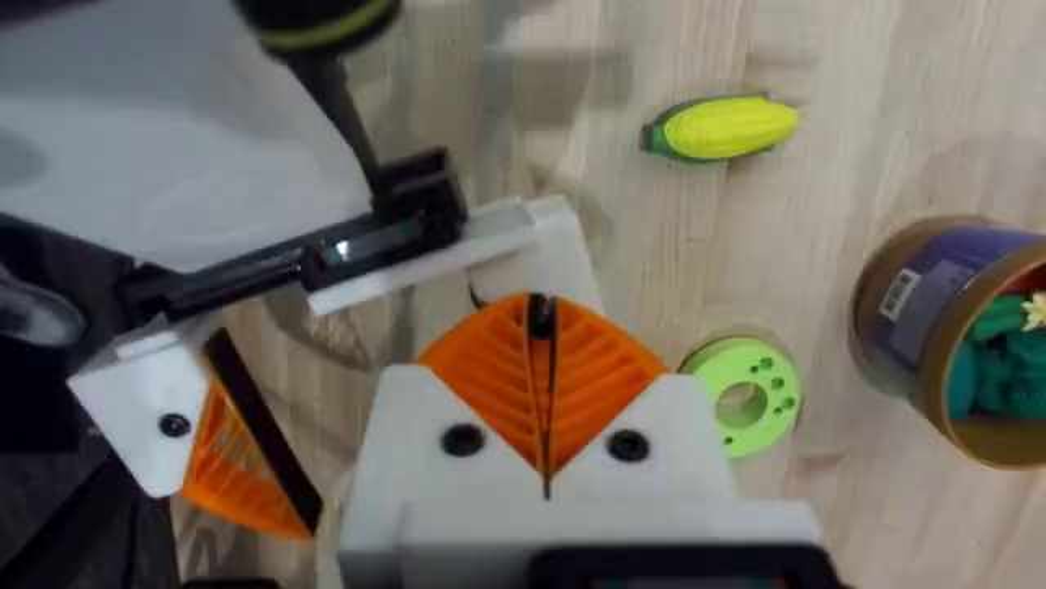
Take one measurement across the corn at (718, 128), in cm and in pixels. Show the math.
Actual size ≈ 3.6 cm
Edge pixels: (716, 97), (722, 161)
Size in the image = √((722 − 716)² + (161 − 97)²) = 64 px
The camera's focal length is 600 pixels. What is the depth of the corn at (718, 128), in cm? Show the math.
Distance from the camera = focal length × actual size / size in the image = 600 × 3.6 / 64 = 33.8 cm
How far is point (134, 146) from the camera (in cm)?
10.8
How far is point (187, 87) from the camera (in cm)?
10.2
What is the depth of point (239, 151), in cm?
12.2
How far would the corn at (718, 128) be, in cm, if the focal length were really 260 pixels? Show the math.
Distance from the camera = focal length × actual size / size in the image = 260 × 3.6 / 64 = 14.6 cm
